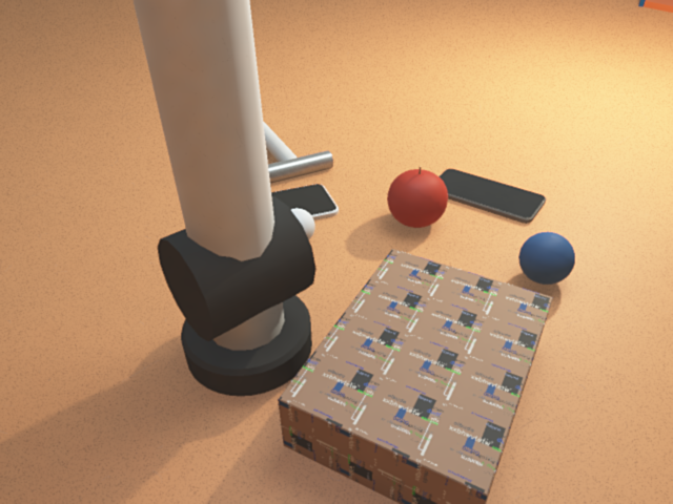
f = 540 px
From where the camera is, is the ball at (547, 257) the more distant one compared to the box at (417, 382)? Reply YES or NO. YES
Distance of the phone at (492, 195) from the lens in cm? 71.8
depth check: the spot at pixel (298, 141) vs the spot at pixel (199, 323), which is farther spot at pixel (298, 141)
Give me the depth of the spot at pixel (166, 456). (Unit: cm) 42.9
What's the depth to the spot at pixel (646, 150) in cm? 83.3
Estimate the distance from the camera to the spot at pixel (501, 436). (Unit: cm) 37.0
